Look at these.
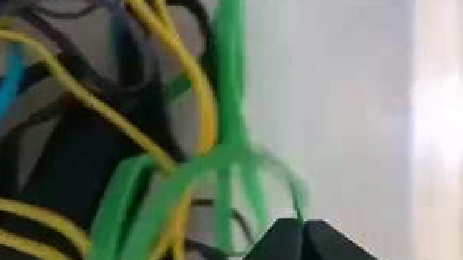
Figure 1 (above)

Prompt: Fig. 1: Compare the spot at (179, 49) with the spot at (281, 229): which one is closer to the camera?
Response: The spot at (281, 229).

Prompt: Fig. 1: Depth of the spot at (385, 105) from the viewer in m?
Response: 0.223 metres.

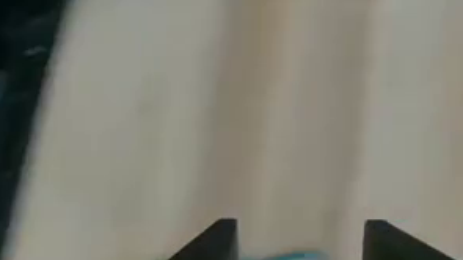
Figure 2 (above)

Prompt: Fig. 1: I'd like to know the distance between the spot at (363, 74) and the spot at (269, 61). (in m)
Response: 0.047 metres.

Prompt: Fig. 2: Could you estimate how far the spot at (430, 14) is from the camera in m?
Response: 0.241 metres.

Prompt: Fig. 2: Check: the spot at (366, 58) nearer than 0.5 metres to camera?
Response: Yes.

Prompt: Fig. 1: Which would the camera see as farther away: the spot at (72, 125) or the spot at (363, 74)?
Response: The spot at (363, 74).

